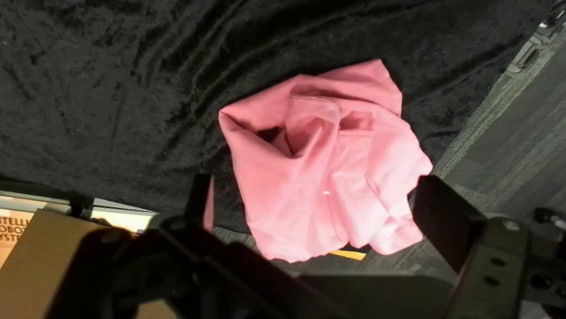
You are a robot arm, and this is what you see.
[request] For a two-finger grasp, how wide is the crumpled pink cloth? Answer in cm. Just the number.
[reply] 16.8
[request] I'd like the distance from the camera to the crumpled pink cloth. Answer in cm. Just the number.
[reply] 31.4
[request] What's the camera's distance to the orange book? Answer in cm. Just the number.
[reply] 87.7
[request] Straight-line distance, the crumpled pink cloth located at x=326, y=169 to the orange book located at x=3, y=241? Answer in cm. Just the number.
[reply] 87.2
